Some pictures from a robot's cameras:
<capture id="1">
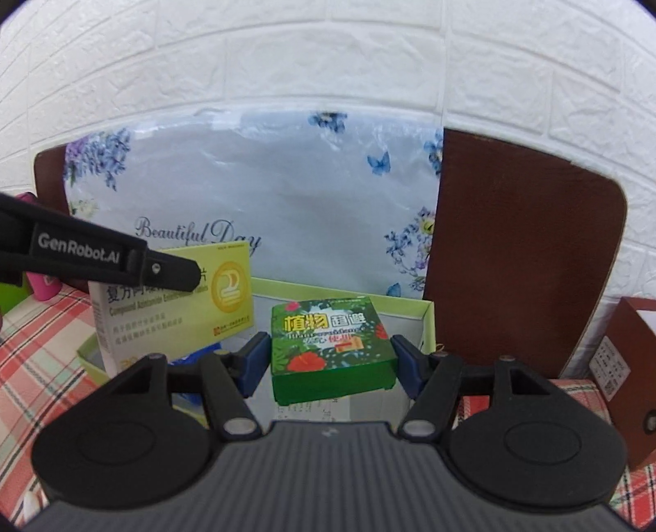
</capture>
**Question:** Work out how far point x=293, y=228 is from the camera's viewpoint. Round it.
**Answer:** Its depth is about 27 cm.

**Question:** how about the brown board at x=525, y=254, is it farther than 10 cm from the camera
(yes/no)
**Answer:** Yes

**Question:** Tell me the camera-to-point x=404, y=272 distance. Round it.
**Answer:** It's roughly 27 cm from the lens.

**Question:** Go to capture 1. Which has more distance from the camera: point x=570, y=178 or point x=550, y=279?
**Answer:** Point x=550, y=279 is more distant.

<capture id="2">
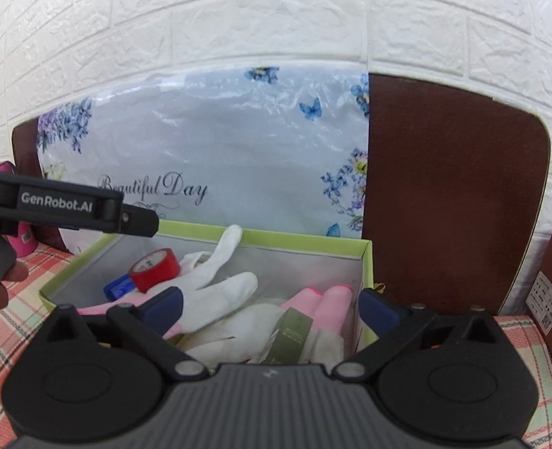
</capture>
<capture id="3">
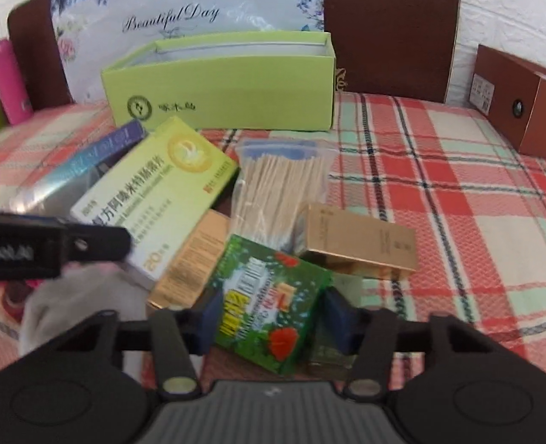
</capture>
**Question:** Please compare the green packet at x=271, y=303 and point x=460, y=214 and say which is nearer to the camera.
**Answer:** The green packet at x=271, y=303, it seems.

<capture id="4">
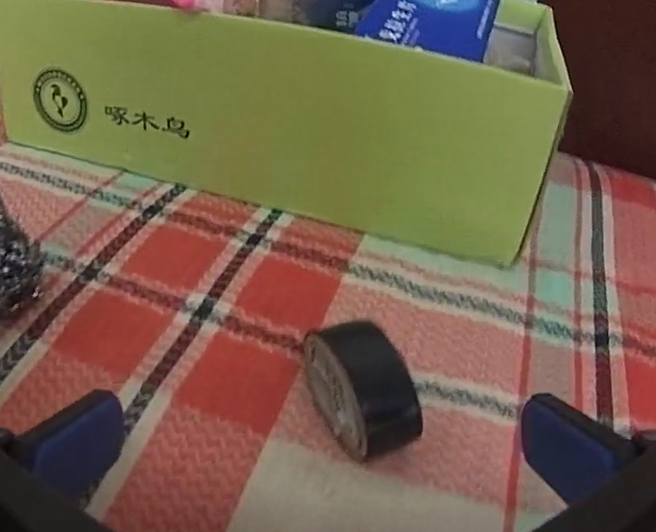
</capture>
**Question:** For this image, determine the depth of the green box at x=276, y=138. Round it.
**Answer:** 27 cm from the camera.

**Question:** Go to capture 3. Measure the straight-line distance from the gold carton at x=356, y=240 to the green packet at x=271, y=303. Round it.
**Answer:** Looks like 7 cm.

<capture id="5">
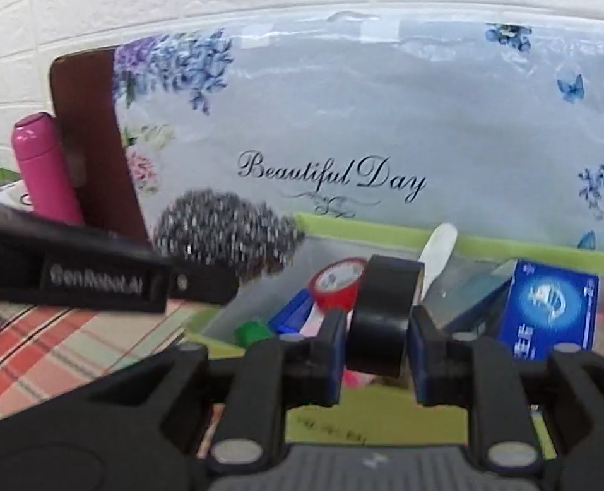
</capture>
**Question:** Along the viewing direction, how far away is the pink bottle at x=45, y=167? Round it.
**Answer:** Estimated at 52 cm.

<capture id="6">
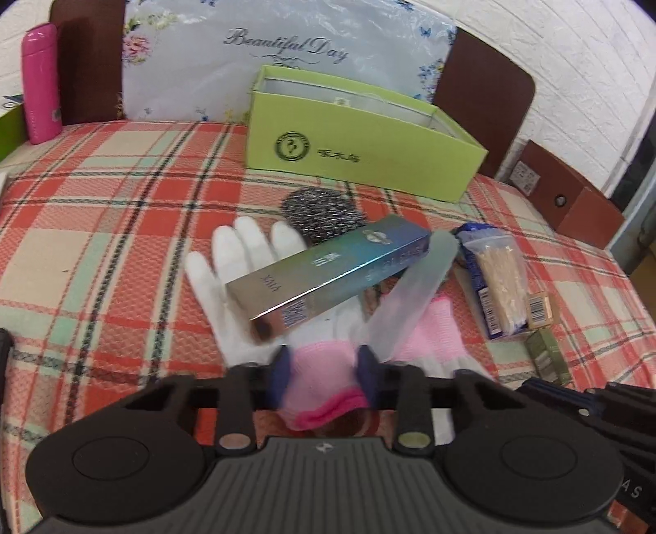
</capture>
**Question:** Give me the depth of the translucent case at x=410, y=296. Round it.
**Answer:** It's 22 cm away.

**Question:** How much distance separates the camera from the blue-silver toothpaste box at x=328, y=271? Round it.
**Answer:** Somewhere near 18 cm.

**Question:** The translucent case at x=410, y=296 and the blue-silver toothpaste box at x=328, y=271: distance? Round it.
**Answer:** Looks like 7 cm.

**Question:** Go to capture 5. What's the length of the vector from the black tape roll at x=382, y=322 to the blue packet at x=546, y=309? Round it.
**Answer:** Looks like 17 cm.

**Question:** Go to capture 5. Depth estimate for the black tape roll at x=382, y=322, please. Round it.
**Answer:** The black tape roll at x=382, y=322 sits about 13 cm away.

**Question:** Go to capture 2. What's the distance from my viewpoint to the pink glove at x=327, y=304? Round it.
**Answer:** Roughly 24 cm from the viewpoint.

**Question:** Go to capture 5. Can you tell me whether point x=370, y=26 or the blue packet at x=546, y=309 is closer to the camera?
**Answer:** Going with the blue packet at x=546, y=309.

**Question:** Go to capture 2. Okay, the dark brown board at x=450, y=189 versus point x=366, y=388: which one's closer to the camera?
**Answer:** Point x=366, y=388 is the nearer one.

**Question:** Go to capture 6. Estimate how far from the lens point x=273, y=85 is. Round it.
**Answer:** Around 37 cm.

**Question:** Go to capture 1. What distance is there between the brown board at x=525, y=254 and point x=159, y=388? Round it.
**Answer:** They're about 28 cm apart.

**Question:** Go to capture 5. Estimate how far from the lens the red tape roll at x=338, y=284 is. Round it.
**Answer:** About 32 cm.

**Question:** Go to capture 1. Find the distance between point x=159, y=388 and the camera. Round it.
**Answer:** Around 7 cm.

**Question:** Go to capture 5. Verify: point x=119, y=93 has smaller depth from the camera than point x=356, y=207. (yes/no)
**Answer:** No

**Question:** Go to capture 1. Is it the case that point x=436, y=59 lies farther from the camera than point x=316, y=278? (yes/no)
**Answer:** No

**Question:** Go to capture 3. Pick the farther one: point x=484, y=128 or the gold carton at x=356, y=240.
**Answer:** Point x=484, y=128, it's more distant.

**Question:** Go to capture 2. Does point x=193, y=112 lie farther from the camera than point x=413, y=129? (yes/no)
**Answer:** Yes

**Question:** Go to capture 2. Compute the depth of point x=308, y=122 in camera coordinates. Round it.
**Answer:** Point x=308, y=122 sits about 23 cm away.

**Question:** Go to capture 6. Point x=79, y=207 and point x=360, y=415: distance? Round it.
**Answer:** The distance is about 29 cm.

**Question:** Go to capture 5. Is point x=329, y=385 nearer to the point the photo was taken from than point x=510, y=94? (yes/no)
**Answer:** Yes

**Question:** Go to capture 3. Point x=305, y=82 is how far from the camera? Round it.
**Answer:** 31 cm.

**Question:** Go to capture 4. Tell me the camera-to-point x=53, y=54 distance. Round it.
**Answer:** Point x=53, y=54 sits about 27 cm away.

